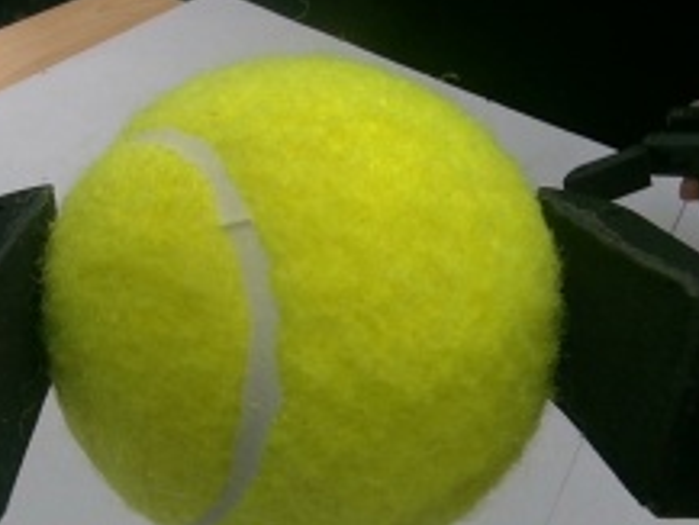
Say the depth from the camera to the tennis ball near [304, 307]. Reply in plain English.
That's 0.081 m.
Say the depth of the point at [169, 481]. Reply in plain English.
That's 0.087 m.
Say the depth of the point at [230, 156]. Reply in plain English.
That's 0.085 m.
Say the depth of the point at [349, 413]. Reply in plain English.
That's 0.082 m.
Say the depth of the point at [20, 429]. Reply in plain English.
That's 0.088 m.
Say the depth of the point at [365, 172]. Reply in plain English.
That's 0.085 m.
